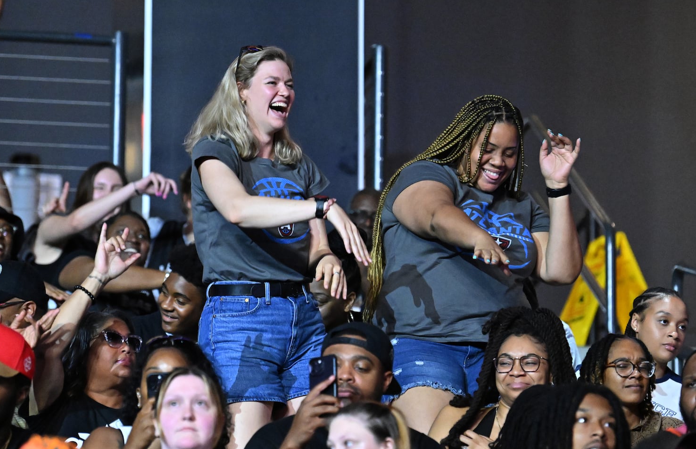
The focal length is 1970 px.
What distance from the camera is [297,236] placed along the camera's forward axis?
6.87 m

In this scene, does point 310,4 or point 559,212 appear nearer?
point 559,212

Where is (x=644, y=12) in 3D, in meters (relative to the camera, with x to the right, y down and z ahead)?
(2.56, -1.83, 16.98)

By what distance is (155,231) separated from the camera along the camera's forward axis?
11.7 m

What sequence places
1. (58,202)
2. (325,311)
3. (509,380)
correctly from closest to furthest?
(509,380) < (325,311) < (58,202)

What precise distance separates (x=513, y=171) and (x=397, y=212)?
0.72 metres

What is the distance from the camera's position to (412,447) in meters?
6.20

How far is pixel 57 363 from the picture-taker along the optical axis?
26.6 feet

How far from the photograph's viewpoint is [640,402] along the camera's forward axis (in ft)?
26.7

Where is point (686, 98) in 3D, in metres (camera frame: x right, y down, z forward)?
(2.88, -1.08, 16.81)

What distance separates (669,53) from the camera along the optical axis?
1691 centimetres

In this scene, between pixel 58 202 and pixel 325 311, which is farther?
pixel 58 202

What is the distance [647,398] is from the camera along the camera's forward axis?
8205 mm

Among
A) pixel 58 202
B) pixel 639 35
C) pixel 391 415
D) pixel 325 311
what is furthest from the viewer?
pixel 639 35

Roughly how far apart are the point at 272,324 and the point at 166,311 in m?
3.19

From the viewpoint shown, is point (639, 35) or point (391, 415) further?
point (639, 35)

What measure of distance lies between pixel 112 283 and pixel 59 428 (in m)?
2.29

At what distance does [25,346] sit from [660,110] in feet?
34.5

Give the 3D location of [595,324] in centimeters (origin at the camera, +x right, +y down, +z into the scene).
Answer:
(189, 77, 1509)

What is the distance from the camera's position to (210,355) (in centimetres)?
670

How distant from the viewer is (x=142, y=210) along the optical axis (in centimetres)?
1252

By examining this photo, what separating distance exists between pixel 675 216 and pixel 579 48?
1.68m

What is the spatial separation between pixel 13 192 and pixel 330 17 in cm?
285
